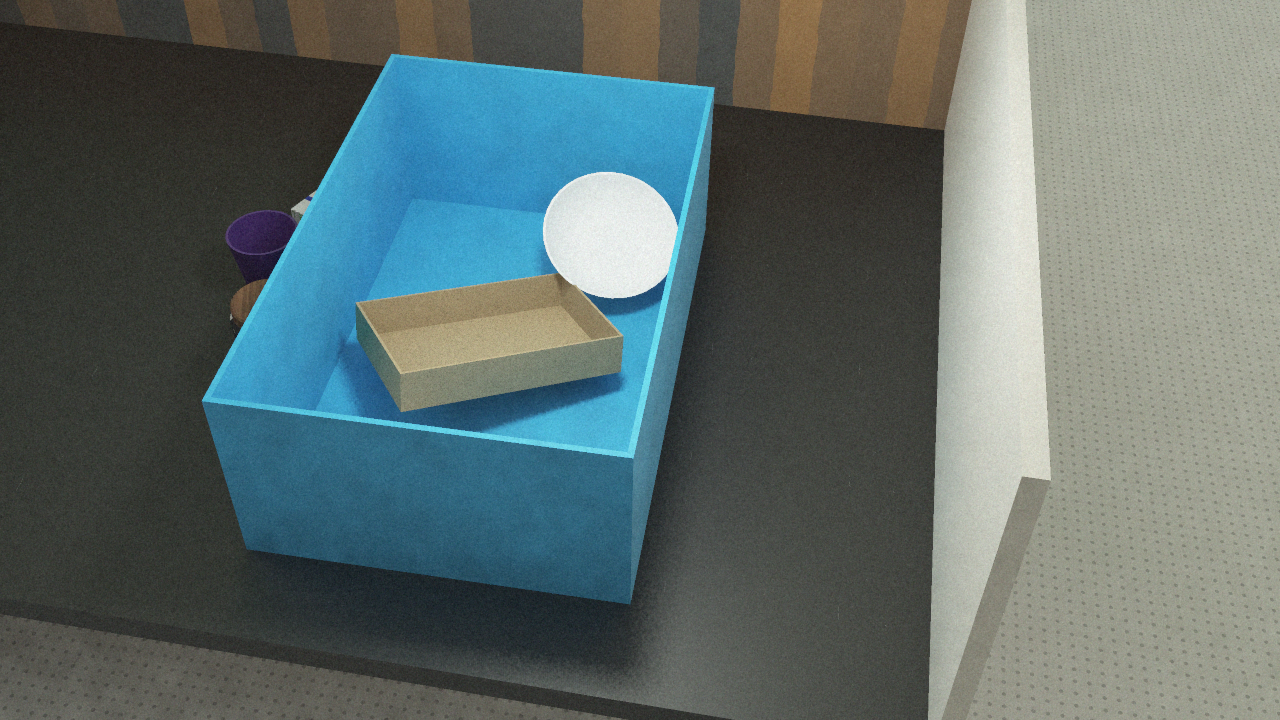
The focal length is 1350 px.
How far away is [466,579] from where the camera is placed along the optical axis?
1359mm

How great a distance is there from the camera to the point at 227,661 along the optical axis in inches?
80.27

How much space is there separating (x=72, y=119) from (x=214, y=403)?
2.944 feet

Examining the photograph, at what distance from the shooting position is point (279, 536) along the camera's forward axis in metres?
1.36

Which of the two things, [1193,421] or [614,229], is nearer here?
[614,229]

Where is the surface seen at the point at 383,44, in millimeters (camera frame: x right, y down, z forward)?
(-383, -471, 2009)

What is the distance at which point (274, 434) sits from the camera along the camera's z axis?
1.25 m

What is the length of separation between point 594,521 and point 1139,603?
4.073 ft

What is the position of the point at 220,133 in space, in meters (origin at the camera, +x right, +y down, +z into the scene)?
(-0.594, -0.320, 1.904)

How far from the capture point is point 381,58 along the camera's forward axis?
6.651ft

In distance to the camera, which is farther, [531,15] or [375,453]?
[531,15]

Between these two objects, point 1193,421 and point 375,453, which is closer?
point 375,453

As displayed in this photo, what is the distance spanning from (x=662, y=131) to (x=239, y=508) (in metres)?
0.69

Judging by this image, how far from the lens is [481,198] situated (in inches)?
70.15

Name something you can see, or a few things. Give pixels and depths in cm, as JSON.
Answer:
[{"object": "tray", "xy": [486, 334], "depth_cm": 157.1}]

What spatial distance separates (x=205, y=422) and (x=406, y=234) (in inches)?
14.97

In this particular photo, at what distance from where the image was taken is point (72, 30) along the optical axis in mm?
2092

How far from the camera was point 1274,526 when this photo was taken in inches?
89.03
